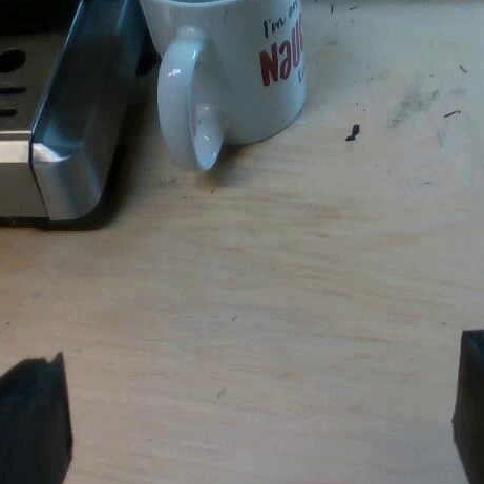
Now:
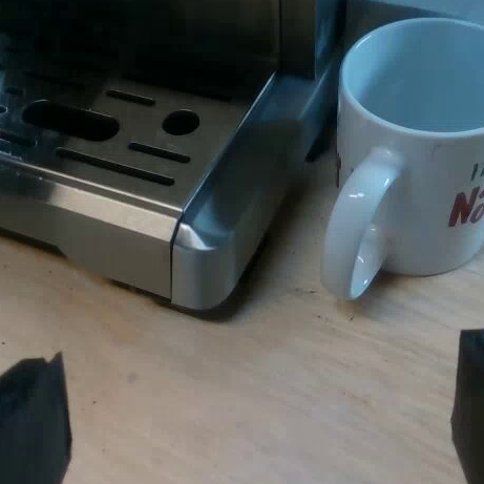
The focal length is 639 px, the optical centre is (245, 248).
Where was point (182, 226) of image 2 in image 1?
[34, 145]
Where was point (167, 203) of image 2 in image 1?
[15, 130]
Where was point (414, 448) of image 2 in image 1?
[284, 270]
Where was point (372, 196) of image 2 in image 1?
[185, 70]
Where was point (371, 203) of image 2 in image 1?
[186, 76]
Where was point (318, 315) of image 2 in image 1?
[184, 196]
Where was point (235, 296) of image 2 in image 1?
[109, 203]
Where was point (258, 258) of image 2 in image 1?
[120, 167]
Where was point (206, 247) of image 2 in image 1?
[61, 158]
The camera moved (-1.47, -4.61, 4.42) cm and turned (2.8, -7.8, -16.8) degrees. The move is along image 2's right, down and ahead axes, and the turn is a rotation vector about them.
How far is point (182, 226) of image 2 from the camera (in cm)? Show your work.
Match in image 1: (34, 145)
Lens distortion: small
With the camera's turn undone = (34, 145) rotated by (-2.8, 7.8, 16.8) degrees = (159, 137)
Parallax in y = 137 - 226 = -89 px
Pixels from centre = 137 - 248 = -111 px
Depth = (focal length · move down - pixels from centre · move ahead) / parallax = (639 · (-4.61) - (-111) · 4.42) / (-89) = (-2945.79 - (-490.62)) / (-89) = -2455.17 / (-89) = 27.6 cm
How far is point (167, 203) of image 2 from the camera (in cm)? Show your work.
Match in image 1: (15, 130)
Lens distortion: small
With the camera's turn undone = (15, 130) rotated by (-2.8, 7.8, 16.8) degrees = (147, 119)
Parallax in y = 119 - 203 = -84 px
Pixels from centre = 119 - 248 = -129 px
Depth = (focal length · move down - pixels from centre · move ahead) / parallax = (639 · (-4.61) - (-129) · 4.42) / (-84) = (-2945.79 - (-570.18)) / (-84) = -2375.61 / (-84) = 28.3 cm
